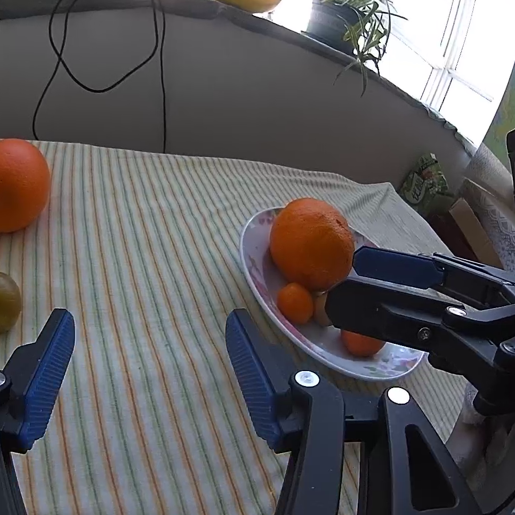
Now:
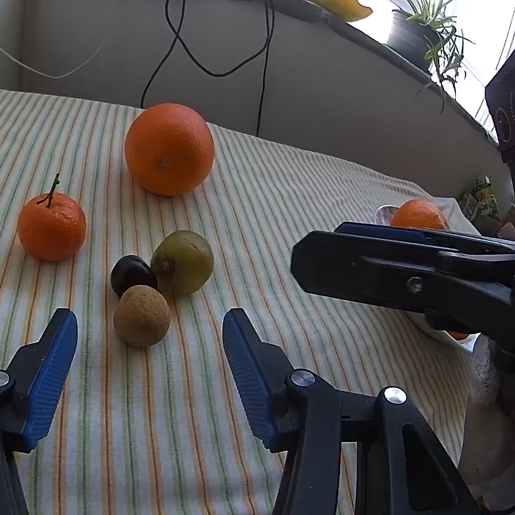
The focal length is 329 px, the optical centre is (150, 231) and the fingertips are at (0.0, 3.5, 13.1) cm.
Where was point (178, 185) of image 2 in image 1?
[10, 222]
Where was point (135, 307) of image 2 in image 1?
out of view
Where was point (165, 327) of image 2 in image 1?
out of view
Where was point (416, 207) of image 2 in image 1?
[296, 209]
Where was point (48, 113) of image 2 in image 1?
out of view
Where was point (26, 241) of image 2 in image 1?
out of view
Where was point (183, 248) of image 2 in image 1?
out of view
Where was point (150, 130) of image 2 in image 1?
out of view
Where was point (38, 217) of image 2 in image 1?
out of view
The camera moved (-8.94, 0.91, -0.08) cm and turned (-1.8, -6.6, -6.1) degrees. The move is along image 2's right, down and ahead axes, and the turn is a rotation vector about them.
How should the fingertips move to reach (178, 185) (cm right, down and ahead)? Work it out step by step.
Match in image 1: (10, 222)
Lens distortion: too large to triangulate
Depth ≈ 21.6 cm
Right of the camera = (x - centre x) * depth / focal length = (178 - 150) * 21.6 / 329 = 1.8 cm
Down from the camera = (y - centre y) * depth / focal length = (185 - 231) * 21.6 / 329 = -3.0 cm
Offset = (right, down, depth) - fingertips = (1.8, -3.0, 21.6) - (0.0, 3.5, 13.1) = (1.8, -6.5, 8.5) cm
Between the fingers? no
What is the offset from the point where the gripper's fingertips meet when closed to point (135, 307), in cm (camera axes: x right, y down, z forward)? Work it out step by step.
Match in image 1: out of view, so can't triangulate
Depth ≈ 13.8 cm
Right of the camera = (x - centre x) * depth / focal length = (135 - 150) * 13.8 / 329 = -0.6 cm
Down from the camera = (y - centre y) * depth / focal length = (307 - 231) * 13.8 / 329 = 3.2 cm
Offset = (right, down, depth) - fingertips = (-0.6, 3.2, 13.8) - (0.0, 3.5, 13.1) = (-0.6, -0.3, 0.7) cm
Between the fingers? maybe
